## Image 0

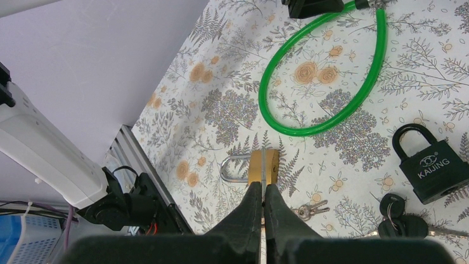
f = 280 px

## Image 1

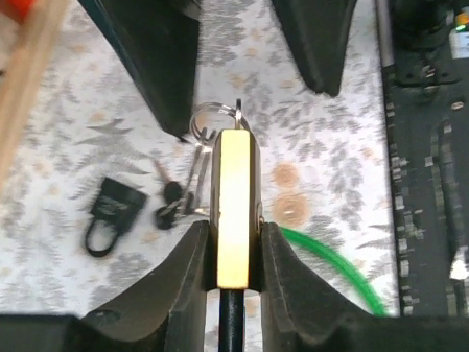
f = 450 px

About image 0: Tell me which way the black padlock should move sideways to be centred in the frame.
left
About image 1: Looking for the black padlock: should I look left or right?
left
